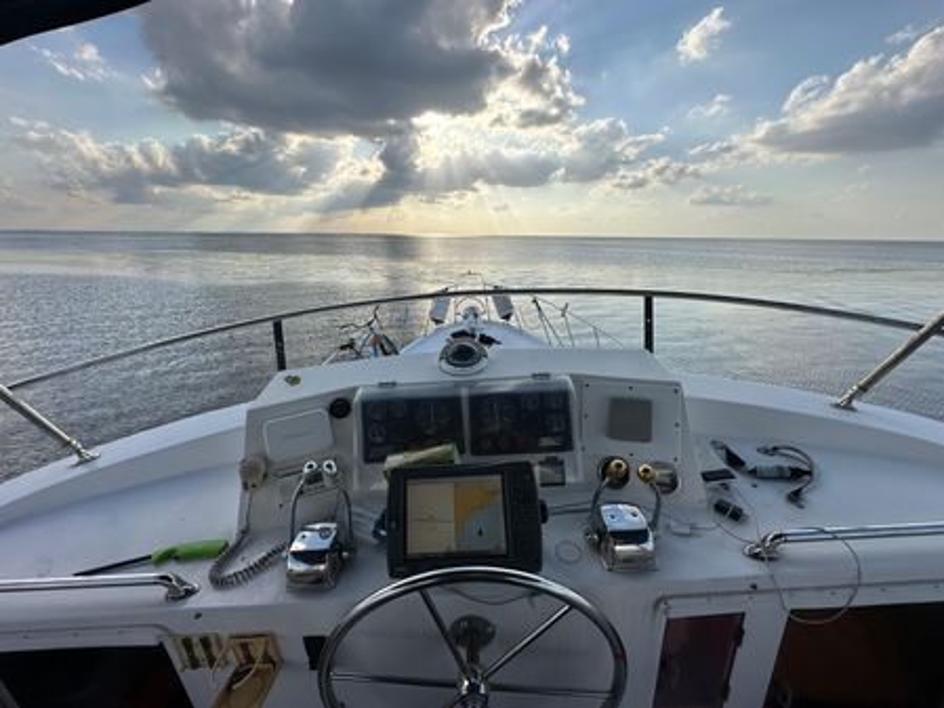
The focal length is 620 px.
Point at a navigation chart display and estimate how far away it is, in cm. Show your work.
Position in the image: (455, 517)
Opposite edges: (406, 519), (503, 513)
Span in the image = sqrt((503 - 406)^2 + (519 - 513)^2) = 97 px
Real span ≈ 20.6 cm
Distance = focal length * real span / span in the image = 620 * 20.6 / 97 = 131.7 cm
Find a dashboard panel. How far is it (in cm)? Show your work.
Position in the image: (469, 419)
Opposite edges: (360, 423), (570, 414)
Span in the image = sqrt((570 - 360)^2 + (423 - 414)^2) = 210 px
Real span ≈ 56.4 cm
Distance = focal length * real span / span in the image = 620 * 56.4 / 210 = 166.5 cm
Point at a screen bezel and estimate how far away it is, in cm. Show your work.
Position in the image: (511, 517)
Opposite edges: (387, 526), (539, 513)
Span in the image = sqrt((539 - 387)^2 + (526 - 513)^2) = 153 px
Real span ≈ 32.0 cm
Distance = focal length * real span / span in the image = 620 * 32.0 / 153 = 129.7 cm
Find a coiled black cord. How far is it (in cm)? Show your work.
Position in the image: (247, 568)
Opposite edges: (211, 578), (286, 545)
Span in the image = sqrt((286 - 211)^2 + (578 - 545)^2) = 82 px
Real span ≈ 18.9 cm
Distance = focal length * real span / span in the image = 620 * 18.9 / 82 = 142.9 cm
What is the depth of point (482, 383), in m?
1.698
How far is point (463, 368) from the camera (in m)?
1.738
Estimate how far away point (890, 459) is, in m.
2.037
